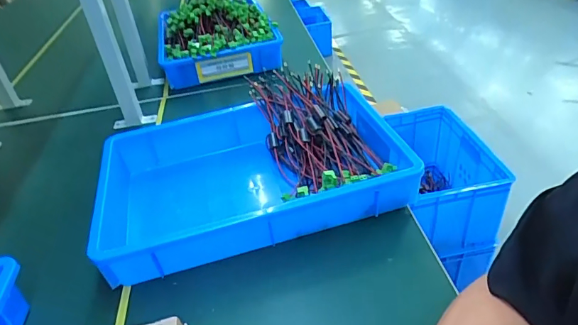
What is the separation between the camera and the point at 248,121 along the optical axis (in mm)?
712

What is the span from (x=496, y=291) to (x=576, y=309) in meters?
0.08

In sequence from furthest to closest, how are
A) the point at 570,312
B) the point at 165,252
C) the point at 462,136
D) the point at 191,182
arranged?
the point at 462,136
the point at 191,182
the point at 165,252
the point at 570,312

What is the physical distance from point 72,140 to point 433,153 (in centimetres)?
95.3

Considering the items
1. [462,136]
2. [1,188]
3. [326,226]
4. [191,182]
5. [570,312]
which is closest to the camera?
[570,312]

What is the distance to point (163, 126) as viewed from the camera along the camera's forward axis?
704 mm

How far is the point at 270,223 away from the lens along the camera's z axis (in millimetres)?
531

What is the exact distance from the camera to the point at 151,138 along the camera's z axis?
27.65 inches

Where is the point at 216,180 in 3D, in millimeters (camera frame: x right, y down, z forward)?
(-117, 29, 698)

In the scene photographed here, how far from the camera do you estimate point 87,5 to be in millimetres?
702

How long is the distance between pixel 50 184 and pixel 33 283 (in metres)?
0.19

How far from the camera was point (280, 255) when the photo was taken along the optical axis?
0.56 metres

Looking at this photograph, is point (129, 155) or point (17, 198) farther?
point (17, 198)

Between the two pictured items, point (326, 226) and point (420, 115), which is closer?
point (326, 226)

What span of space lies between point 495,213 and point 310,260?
0.69 meters

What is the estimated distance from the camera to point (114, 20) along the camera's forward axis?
0.82 metres

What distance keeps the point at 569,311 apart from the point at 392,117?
90.2cm

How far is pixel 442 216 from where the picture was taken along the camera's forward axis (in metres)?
1.03

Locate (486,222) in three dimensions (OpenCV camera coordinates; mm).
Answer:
(486, 148, 1059)

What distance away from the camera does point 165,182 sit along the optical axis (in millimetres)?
700

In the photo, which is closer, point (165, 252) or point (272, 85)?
point (165, 252)

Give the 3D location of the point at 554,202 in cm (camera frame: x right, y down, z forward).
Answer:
(23.2, 3.5, 37.7)

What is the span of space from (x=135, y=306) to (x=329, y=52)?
5.874 feet
